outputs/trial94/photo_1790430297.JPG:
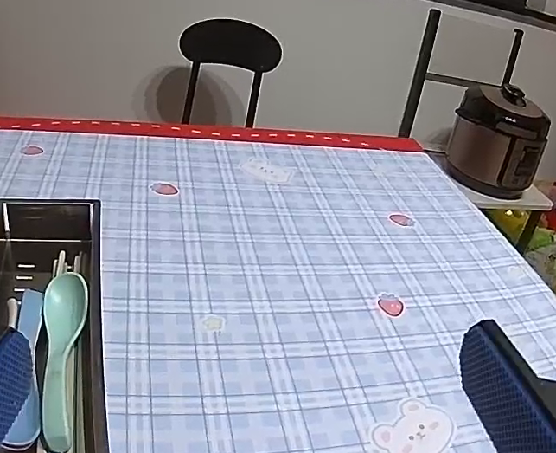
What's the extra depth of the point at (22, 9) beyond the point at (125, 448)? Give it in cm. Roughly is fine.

89

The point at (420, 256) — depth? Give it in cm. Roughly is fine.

55

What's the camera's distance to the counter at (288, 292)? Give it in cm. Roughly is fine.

47

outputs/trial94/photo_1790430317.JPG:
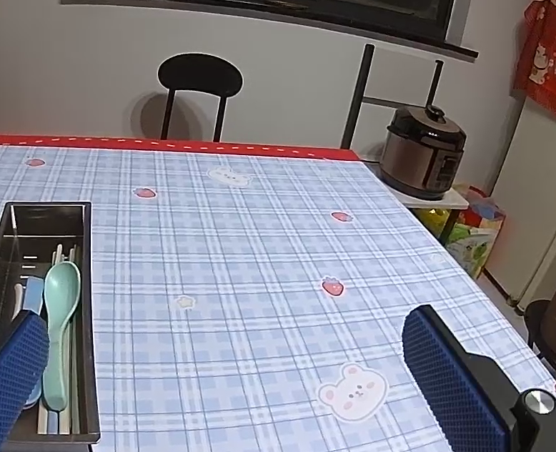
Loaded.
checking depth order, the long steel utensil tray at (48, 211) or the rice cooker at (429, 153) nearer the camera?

long steel utensil tray

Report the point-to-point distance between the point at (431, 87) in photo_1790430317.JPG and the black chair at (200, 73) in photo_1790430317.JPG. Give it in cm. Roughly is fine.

99

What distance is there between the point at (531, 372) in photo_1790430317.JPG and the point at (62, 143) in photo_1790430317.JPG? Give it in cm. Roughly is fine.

72

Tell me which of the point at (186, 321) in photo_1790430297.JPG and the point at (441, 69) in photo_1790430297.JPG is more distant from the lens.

point at (441, 69) in photo_1790430297.JPG

